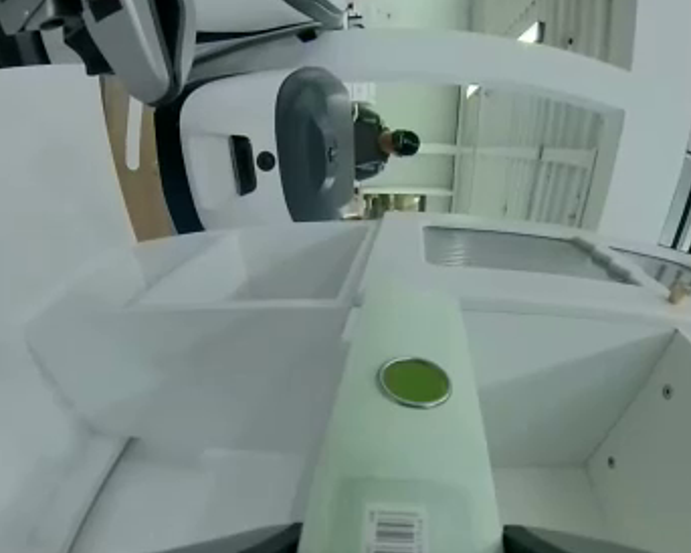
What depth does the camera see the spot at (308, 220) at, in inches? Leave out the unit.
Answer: 39.1
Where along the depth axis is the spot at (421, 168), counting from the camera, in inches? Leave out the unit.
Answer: 199.2
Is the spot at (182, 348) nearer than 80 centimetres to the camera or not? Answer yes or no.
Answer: yes
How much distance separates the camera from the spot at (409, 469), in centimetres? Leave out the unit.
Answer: 8.5
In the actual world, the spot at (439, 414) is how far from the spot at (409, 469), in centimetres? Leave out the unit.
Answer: 2.5
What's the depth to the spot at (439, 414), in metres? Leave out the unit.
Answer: 0.102
